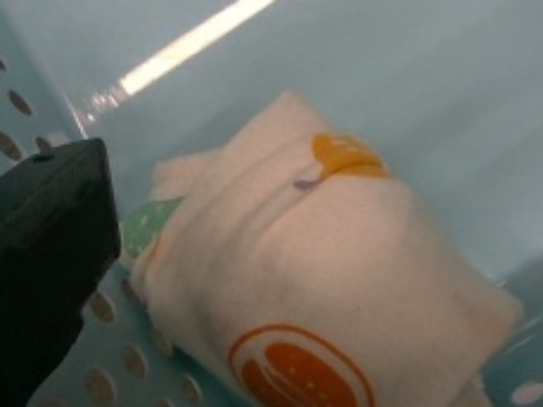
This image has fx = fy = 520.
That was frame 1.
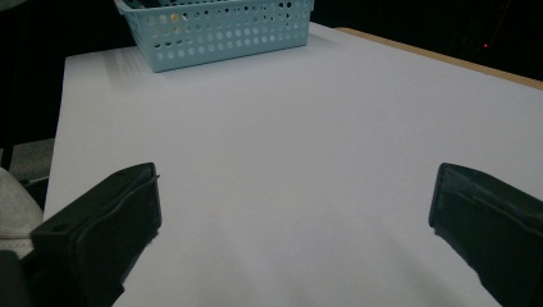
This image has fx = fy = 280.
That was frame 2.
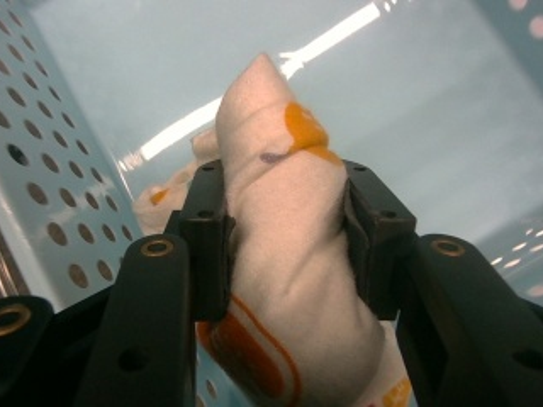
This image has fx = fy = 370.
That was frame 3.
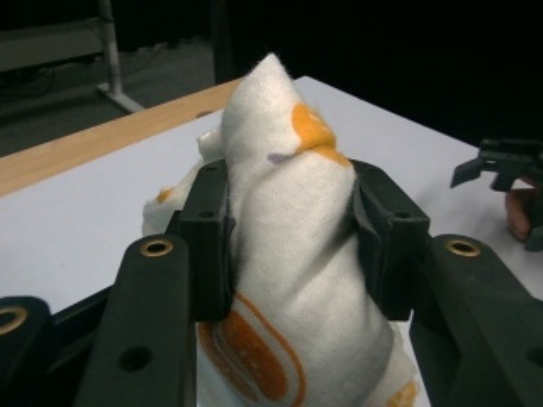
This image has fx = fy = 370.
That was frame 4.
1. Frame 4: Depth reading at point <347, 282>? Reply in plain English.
The image puts point <347, 282> at a depth of 8.5 centimeters.
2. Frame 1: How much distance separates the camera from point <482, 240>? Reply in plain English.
The camera sees point <482, 240> at a depth of 15.3 centimeters.
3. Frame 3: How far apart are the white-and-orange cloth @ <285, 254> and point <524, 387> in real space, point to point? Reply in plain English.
Point <524, 387> lies at a distance from the white-and-orange cloth @ <285, 254> of about 4.7 centimeters.
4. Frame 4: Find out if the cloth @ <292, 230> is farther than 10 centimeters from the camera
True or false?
false
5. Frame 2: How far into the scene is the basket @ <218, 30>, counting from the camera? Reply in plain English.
The camera depth at the basket @ <218, 30> is 39.1 centimeters.
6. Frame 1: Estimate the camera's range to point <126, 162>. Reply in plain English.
From where the picture was taken, point <126, 162> is about 17.1 centimeters away.
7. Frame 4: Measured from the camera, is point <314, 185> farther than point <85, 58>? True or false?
false
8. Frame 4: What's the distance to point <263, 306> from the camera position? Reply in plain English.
Measured from the camera, point <263, 306> is 7.9 centimeters away.
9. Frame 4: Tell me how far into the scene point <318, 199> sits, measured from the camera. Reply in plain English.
Point <318, 199> has a depth from the camera of 9.0 centimeters.
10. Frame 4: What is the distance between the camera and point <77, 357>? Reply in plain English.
Along the camera's viewing axis, point <77, 357> is 6.3 centimeters out.
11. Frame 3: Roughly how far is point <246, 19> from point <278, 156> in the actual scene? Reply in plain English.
As the crow flies, point <246, 19> to point <278, 156> is 13.0 centimeters.
